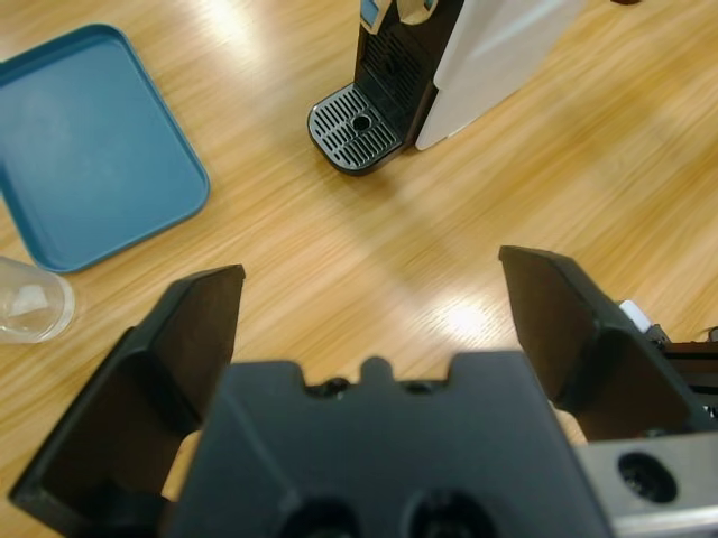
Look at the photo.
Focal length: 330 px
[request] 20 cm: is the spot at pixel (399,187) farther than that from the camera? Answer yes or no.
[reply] Yes
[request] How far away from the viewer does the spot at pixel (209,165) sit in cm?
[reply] 33.7 cm
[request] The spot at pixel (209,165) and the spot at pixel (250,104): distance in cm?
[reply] 8.1 cm
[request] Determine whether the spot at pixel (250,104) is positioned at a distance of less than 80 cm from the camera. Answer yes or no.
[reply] Yes
